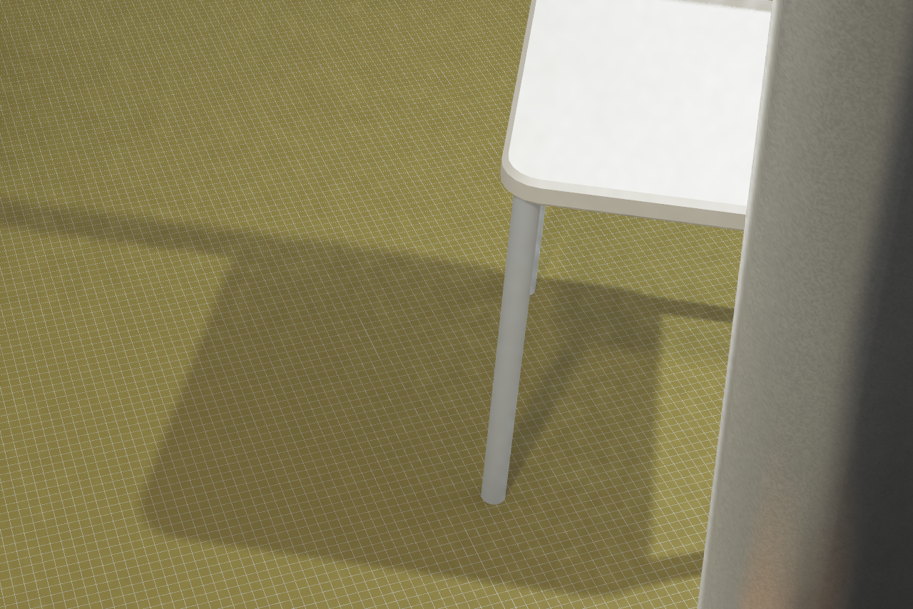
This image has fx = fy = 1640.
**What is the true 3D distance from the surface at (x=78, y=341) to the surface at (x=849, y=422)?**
180 centimeters.

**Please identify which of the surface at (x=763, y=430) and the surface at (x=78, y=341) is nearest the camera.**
The surface at (x=763, y=430).

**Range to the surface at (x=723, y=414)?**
38 centimeters.

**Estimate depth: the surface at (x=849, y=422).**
32 centimeters.

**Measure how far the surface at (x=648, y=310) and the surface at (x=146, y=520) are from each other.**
72 centimeters.

